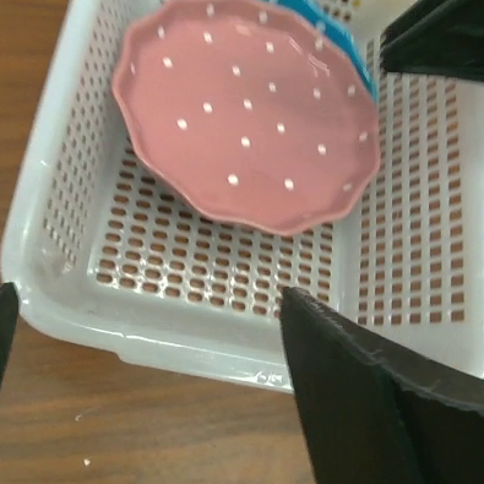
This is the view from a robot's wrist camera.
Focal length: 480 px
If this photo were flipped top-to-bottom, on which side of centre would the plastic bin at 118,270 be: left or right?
left
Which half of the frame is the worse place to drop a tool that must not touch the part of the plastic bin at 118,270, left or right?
left
